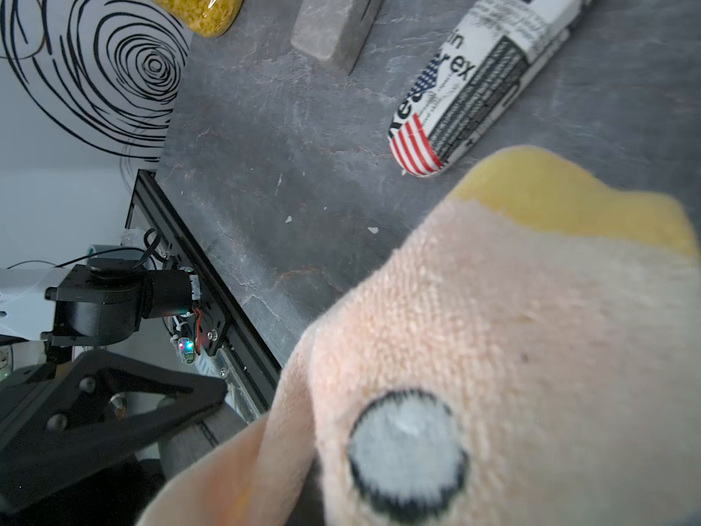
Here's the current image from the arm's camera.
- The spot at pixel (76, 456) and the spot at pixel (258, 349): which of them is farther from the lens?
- The spot at pixel (258, 349)
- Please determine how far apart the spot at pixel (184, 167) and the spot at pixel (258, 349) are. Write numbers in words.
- Thirty-two centimetres
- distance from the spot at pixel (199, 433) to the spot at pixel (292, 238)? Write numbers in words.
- Twenty-two centimetres
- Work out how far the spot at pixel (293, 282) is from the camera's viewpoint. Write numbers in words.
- Thirty-three centimetres
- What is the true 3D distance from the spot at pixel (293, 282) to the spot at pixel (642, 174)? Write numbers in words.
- Thirty centimetres
